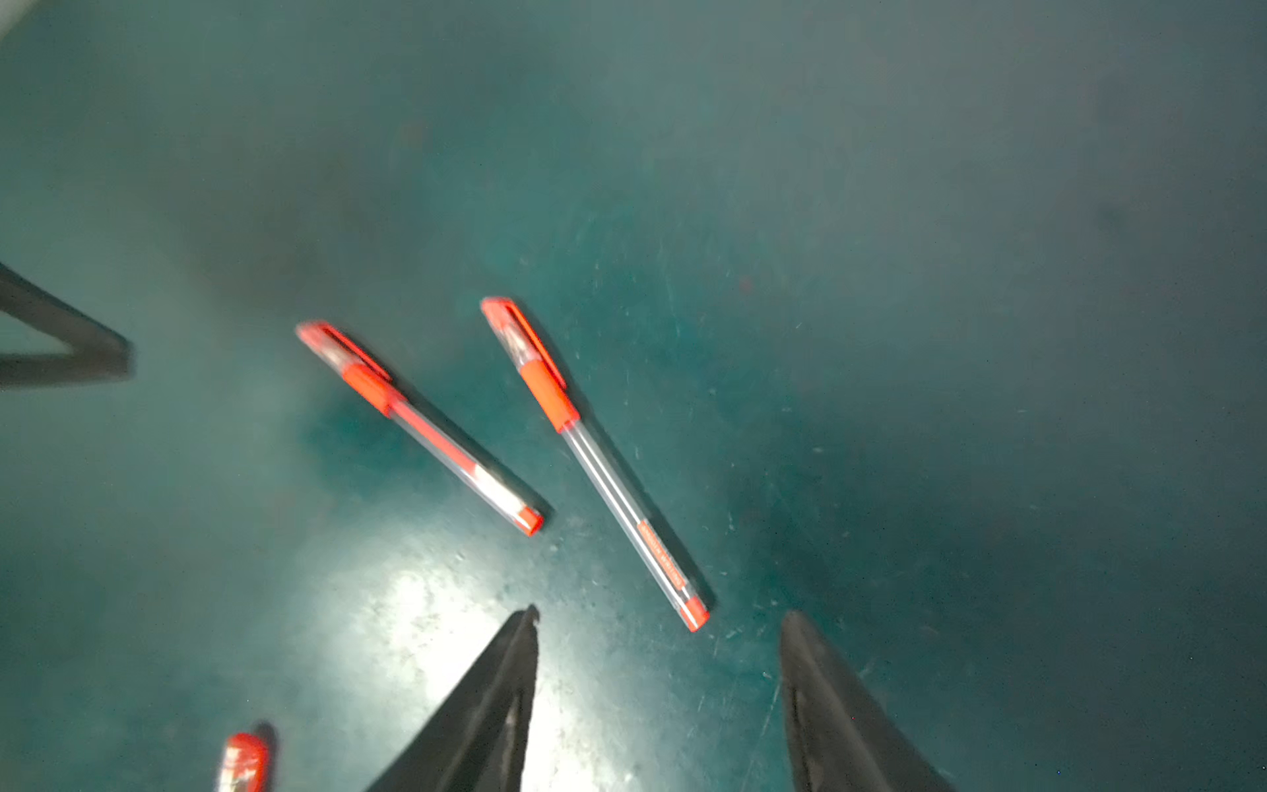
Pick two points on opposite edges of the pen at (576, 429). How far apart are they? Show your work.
Real size ≈ 15.0 cm
Endpoints: (492, 297), (701, 625)
Size in the image = √((701 - 492)² + (625 - 297)²) = 389 px
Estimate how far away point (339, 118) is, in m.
0.260
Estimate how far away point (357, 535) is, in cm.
19.2
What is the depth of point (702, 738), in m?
0.150
